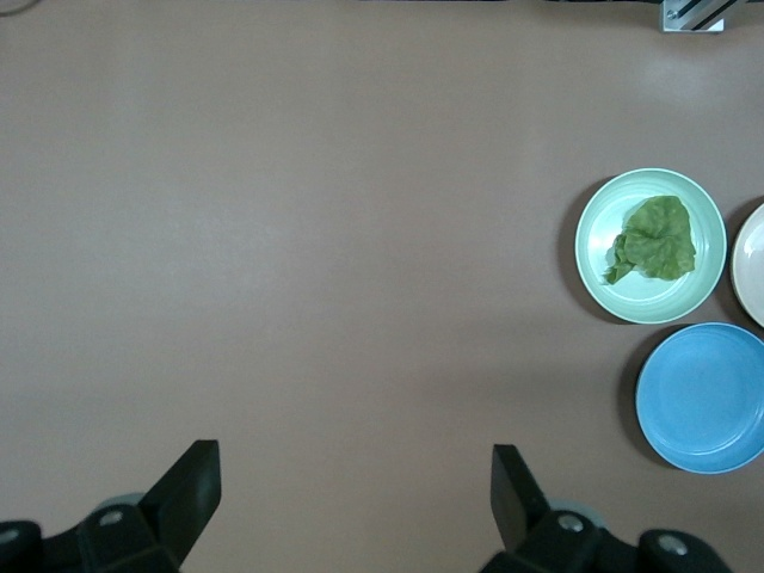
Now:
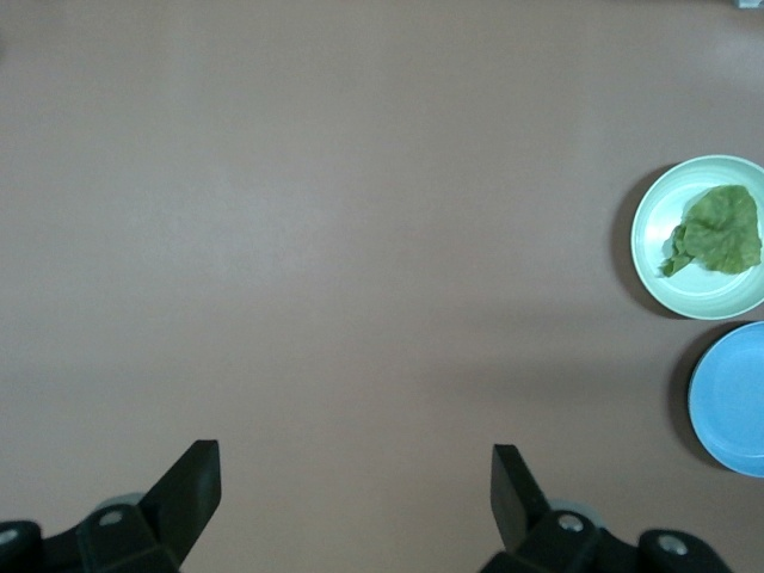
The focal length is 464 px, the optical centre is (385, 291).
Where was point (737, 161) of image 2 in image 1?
[669, 173]
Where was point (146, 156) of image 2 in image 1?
[94, 176]
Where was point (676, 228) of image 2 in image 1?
[617, 237]
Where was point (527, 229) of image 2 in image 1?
[476, 241]
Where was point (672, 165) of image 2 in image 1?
[610, 177]
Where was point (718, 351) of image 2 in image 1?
[661, 354]
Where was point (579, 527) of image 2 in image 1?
on the gripper
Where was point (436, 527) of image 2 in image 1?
[398, 539]
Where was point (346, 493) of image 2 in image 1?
[307, 510]
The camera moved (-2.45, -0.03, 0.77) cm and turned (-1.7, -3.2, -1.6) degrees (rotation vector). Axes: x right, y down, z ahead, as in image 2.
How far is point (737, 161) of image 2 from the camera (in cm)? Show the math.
Match in image 1: (669, 173)
Lens distortion: small
With the camera's turn undone = (669, 173) rotated by (1.7, 3.2, 1.6) degrees = (712, 162)
Parallax in x = 712 - 737 = -25 px
Pixels from centre = 712 - 385 = 327 px
Depth = (focal length * move right - pixels from centre * move ahead) / parallax = (464 * (-2.45) - 327 * 0.77) / (-25) = (-1136.8 - 251.79) / (-25) = -1388.59 / (-25) = 55.5 cm
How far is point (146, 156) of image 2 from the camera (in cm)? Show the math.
Match in image 1: (94, 176)
Lens distortion: small
With the camera's turn undone = (94, 176) rotated by (1.7, 3.2, 1.6) degrees = (130, 158)
Parallax in x = 130 - 146 = -16 px
Pixels from centre = 130 - 385 = -255 px
Depth = (focal length * move right - pixels from centre * move ahead) / parallax = (464 * (-2.45) - (-255) * 0.77) / (-16) = (-1136.8 - (-196.35)) / (-16) = -940.45 / (-16) = 58.8 cm
